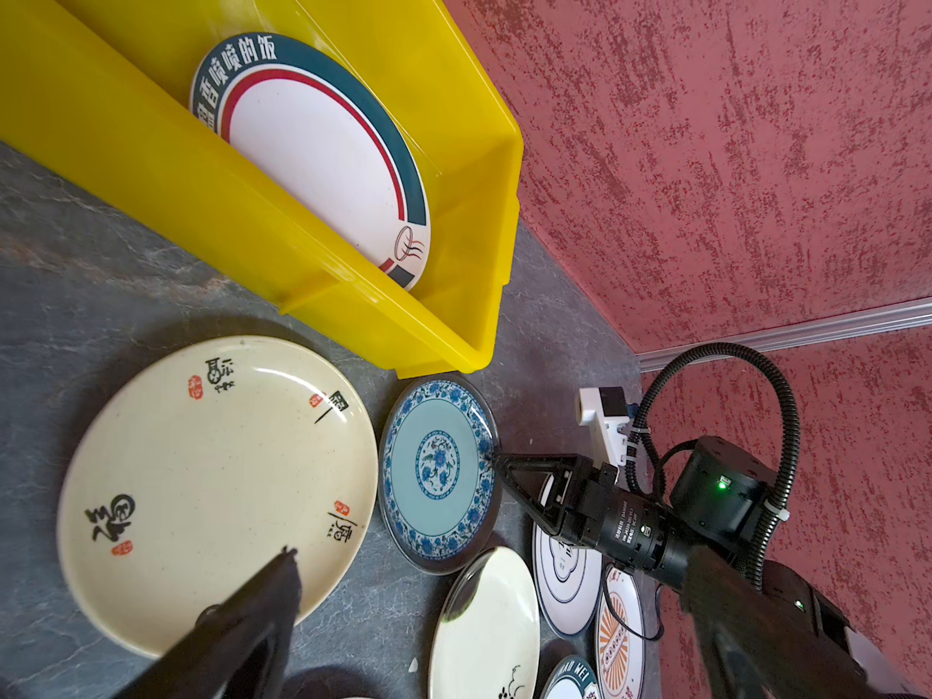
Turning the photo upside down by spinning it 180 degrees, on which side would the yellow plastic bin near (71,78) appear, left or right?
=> right
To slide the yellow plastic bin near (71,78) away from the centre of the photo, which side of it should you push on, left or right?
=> right
